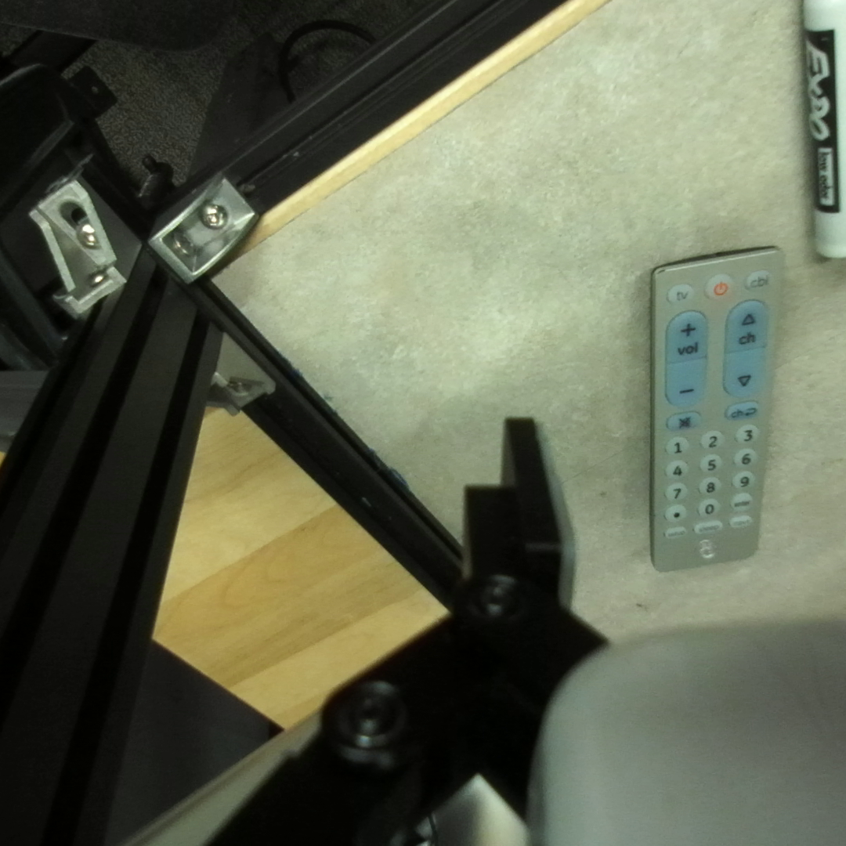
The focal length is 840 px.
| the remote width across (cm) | 4.9 |
